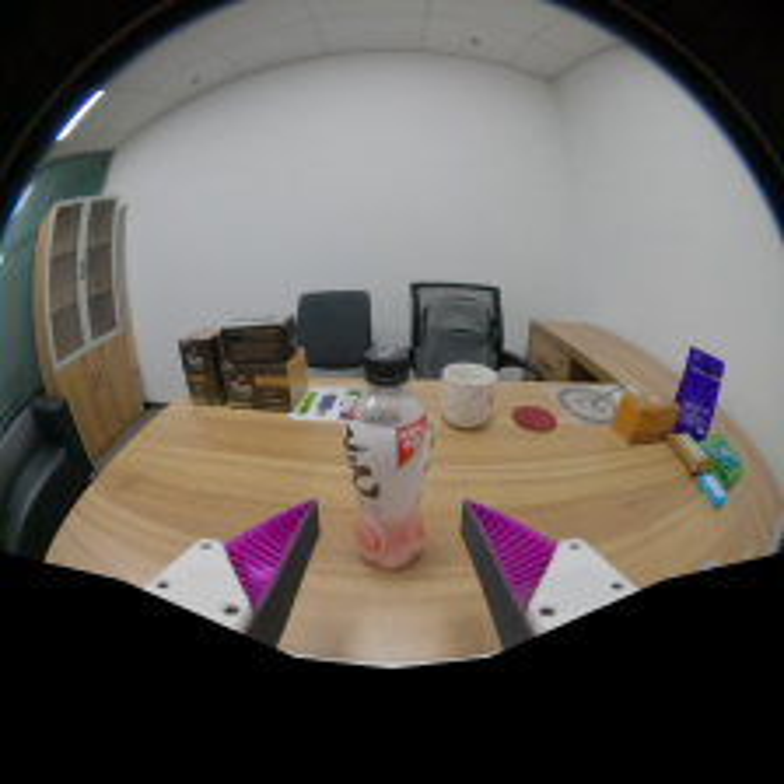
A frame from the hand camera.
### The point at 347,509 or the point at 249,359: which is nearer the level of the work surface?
point at 347,509

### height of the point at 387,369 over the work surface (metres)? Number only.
0.204

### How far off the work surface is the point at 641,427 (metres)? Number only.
0.037

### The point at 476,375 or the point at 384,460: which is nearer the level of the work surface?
point at 476,375

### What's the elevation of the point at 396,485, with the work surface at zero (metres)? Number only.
0.123

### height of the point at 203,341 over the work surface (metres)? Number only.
0.146

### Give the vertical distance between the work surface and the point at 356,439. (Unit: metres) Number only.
0.157

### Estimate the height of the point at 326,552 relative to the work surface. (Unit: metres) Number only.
0.000

